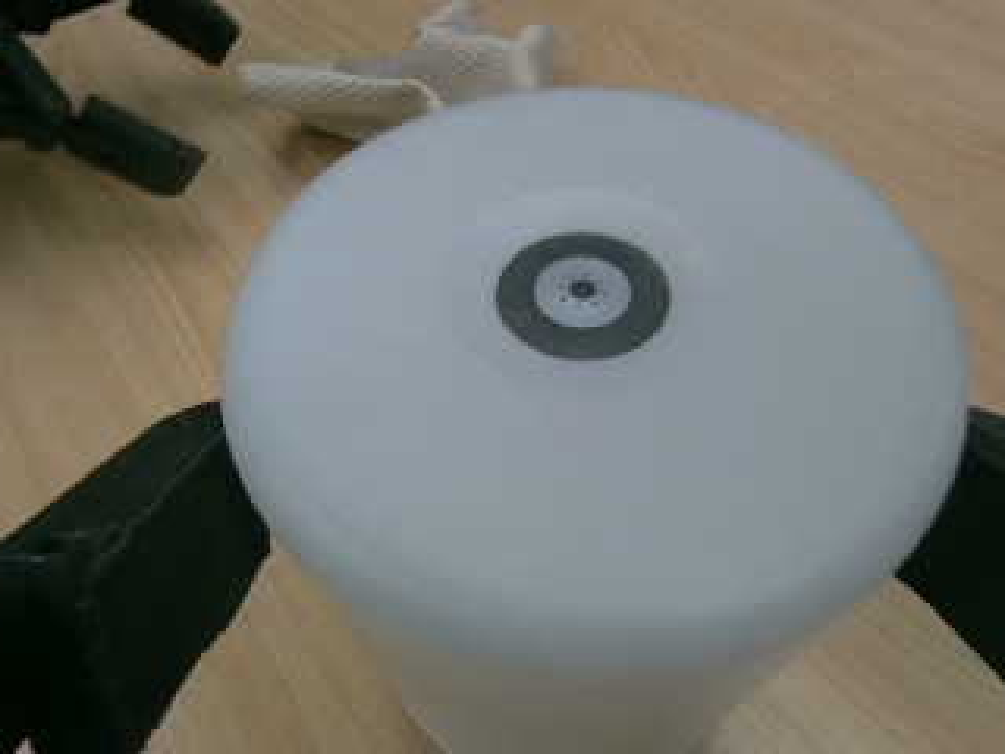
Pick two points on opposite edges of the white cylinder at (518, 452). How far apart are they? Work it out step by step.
True span ≈ 6.9 cm
Opposite edges: (331, 594), (864, 190)
Span in the image = sqrt((864 - 331)^2 + (594 - 190)^2) = 669 px
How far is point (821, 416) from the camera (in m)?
0.061
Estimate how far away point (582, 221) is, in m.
0.074
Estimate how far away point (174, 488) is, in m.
0.067
